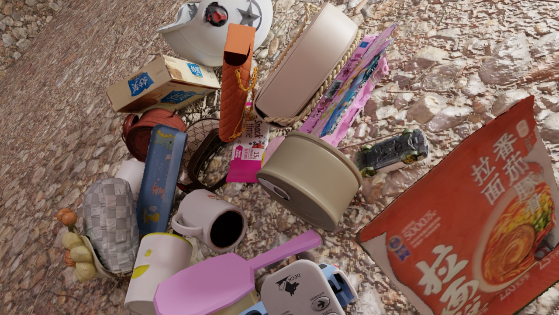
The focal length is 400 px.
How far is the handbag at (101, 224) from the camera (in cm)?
69.2
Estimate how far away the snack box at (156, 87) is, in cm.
87.2
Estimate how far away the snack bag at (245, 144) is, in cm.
73.6
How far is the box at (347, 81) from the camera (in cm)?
60.2
